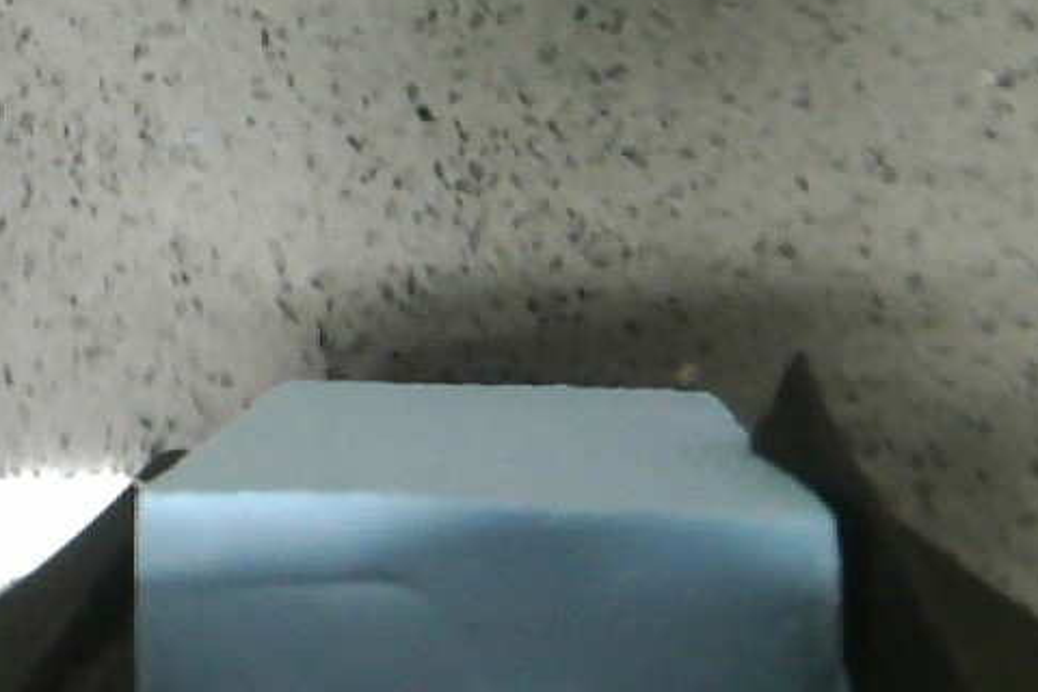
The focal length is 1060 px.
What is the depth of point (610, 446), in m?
0.11
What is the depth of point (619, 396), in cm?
13.9
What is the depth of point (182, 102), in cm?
16.1
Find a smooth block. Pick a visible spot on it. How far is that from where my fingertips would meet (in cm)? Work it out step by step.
Where the fingertips would meet: at (483, 526), depth ≈ 11.7 cm
Smooth block: at (403, 582), depth ≈ 9.1 cm
Forward = object depth - fingertip depth = 9.1 - 11.7 = -2.6 cm
Right of the fingertips ≈ -0.7 cm
Down from the fingertips ≈ -0.2 cm
Distance = √(forward² + right² + down²) = √((-2.6)² + (-0.7)² + (-0.2)²) = 2.7 cm
